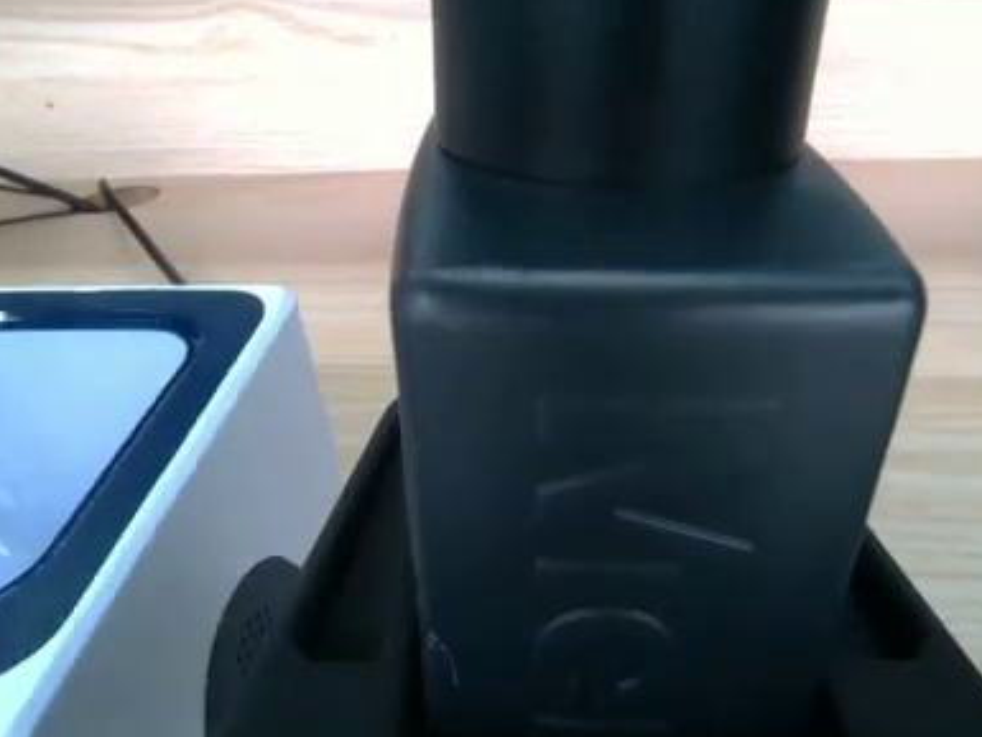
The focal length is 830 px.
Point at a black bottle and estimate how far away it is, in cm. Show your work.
Pixel: (661, 299)
Edge pixels: (401, 392), (901, 392)
Apparent size = 901 - 401 = 500 px
Actual size ≈ 3.5 cm
Depth = focal length · actual size / apparent size = 830 · 3.5 / 500 = 5.8 cm
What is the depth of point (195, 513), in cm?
11.8
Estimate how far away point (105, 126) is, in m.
0.447
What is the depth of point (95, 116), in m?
0.445
